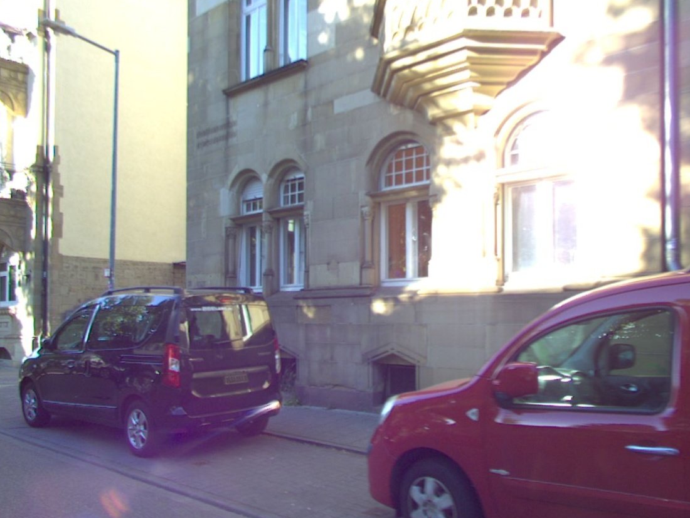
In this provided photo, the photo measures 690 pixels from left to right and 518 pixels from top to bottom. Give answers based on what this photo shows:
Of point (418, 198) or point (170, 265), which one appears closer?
point (418, 198)

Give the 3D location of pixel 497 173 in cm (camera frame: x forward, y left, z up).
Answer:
(780, -187, 102)

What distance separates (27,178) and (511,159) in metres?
14.0

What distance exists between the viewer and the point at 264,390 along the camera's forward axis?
268 inches

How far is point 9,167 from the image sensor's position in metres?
18.3

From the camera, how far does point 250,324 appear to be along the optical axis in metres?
6.92

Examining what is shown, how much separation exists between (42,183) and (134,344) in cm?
1167

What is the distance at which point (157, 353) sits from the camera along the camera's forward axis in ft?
21.6

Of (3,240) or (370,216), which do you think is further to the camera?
(3,240)

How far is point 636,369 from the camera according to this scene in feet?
9.94

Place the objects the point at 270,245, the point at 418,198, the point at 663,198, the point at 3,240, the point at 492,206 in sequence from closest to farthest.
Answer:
the point at 663,198, the point at 492,206, the point at 418,198, the point at 270,245, the point at 3,240

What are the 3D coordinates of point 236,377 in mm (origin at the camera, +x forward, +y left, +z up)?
(6783, 1197, -1262)

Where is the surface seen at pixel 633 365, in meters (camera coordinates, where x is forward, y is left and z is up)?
(3.18, -1.48, -0.53)

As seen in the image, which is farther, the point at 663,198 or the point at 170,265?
the point at 170,265

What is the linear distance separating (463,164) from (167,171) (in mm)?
13437

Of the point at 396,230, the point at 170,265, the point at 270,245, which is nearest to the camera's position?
the point at 396,230

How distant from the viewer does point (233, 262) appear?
443 inches

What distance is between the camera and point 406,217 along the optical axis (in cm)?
895

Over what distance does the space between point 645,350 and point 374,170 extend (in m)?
6.38

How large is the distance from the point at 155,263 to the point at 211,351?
13061mm

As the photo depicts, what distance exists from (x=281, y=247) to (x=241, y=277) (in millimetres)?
1124

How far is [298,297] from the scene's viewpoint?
9798 mm

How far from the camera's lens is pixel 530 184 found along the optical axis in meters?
7.78
